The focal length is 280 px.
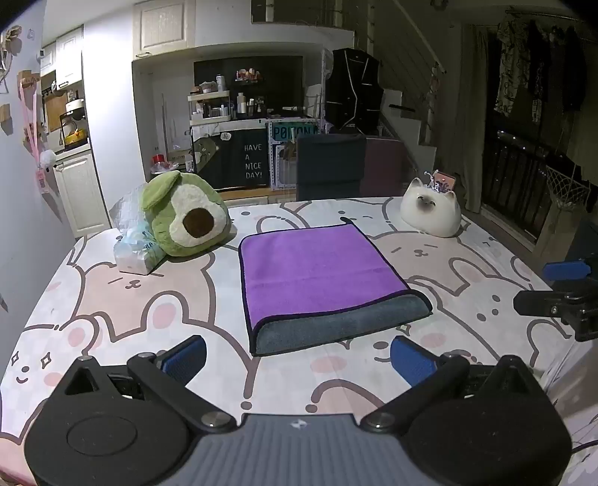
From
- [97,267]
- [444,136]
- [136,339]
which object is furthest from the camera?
[444,136]

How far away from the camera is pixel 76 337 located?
1.213ft

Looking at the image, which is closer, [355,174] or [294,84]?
[355,174]

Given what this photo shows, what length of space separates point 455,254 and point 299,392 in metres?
0.499

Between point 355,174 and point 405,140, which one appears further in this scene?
point 405,140

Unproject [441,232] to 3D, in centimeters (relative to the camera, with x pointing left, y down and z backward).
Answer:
(-36.9, -10.4, -64.6)

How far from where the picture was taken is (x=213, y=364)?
0.361m

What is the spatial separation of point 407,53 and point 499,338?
8.097 ft

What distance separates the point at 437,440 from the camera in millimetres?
48

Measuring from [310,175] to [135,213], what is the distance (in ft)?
3.352

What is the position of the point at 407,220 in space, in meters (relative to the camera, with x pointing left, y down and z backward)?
(-0.296, -0.142, -0.702)

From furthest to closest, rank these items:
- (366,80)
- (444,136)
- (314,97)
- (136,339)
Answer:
(444,136) → (314,97) → (366,80) → (136,339)

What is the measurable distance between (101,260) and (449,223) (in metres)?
0.872

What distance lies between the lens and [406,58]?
5.695 ft

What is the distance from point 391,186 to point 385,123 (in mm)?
564

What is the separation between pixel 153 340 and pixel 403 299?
1.333ft

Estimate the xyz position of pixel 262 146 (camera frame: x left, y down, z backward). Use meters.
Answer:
(0.286, -1.021, -2.086)

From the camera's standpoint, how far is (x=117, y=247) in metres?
0.487

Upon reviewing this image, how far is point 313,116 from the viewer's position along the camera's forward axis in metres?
2.090

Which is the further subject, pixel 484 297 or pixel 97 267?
pixel 97 267

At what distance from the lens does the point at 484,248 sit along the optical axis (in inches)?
24.54

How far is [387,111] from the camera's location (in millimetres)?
1988

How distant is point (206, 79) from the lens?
6.219ft
